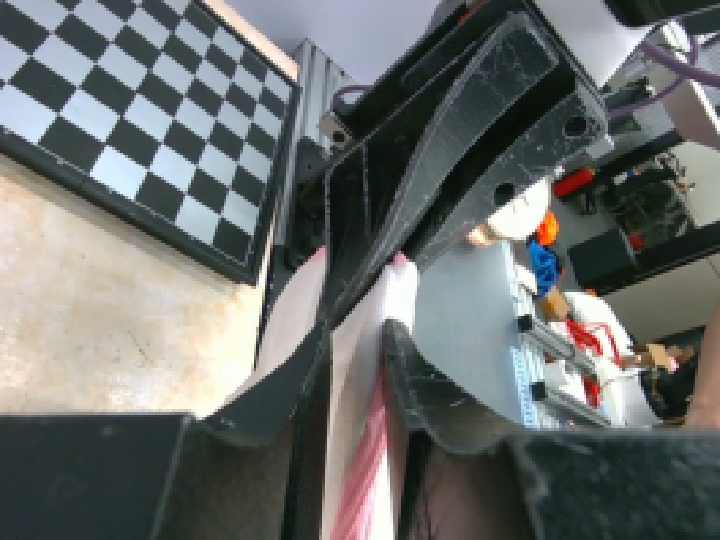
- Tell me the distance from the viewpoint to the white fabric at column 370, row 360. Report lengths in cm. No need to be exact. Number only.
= 15
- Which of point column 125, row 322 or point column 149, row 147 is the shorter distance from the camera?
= point column 125, row 322
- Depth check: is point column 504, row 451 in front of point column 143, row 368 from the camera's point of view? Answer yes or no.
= yes
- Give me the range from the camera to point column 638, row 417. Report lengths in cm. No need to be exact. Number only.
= 92
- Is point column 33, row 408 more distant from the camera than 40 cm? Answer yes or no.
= no
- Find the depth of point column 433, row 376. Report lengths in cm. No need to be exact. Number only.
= 10
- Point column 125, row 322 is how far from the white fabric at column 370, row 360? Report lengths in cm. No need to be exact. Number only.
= 27
